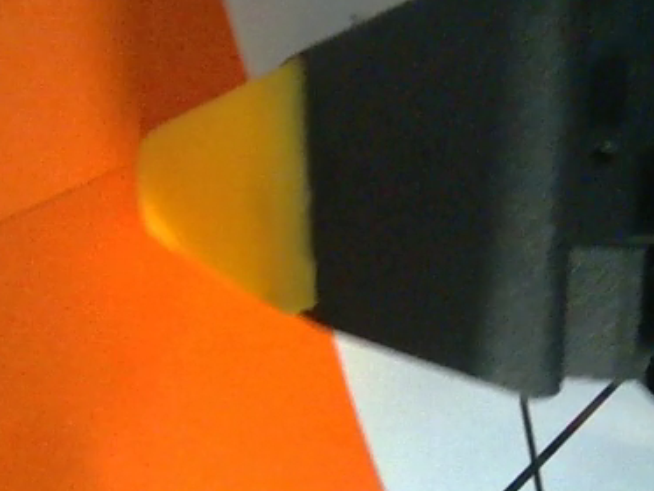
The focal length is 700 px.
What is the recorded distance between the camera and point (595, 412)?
23.6cm

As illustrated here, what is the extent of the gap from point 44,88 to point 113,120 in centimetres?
1.2

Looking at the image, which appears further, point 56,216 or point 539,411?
point 539,411

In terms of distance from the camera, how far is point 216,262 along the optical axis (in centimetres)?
10.4

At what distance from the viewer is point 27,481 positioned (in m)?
0.101

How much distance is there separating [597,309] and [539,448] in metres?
0.129

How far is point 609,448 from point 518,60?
200 millimetres

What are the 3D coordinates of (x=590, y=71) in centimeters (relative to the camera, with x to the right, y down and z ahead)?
(3.3, -2.2, 9.1)

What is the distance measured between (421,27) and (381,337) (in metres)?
0.039

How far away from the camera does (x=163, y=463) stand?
0.119 m

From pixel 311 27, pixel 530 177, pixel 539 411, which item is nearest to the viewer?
pixel 530 177

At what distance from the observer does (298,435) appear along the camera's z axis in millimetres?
141

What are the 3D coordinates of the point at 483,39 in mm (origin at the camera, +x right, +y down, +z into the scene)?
(18, -24, 82)

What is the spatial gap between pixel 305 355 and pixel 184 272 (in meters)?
0.034

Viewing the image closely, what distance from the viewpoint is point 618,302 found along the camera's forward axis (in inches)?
3.75

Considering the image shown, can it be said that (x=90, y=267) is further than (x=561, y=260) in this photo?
Yes

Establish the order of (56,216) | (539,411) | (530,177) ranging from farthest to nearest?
(539,411)
(56,216)
(530,177)

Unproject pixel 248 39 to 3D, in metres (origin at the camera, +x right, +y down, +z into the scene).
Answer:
(-0.015, -0.039, 0.134)

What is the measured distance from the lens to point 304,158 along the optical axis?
0.091 m

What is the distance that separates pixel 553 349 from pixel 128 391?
6.8 centimetres

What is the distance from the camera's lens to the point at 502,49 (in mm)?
82

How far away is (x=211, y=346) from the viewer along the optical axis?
0.415 ft

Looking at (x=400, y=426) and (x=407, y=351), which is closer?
(x=407, y=351)
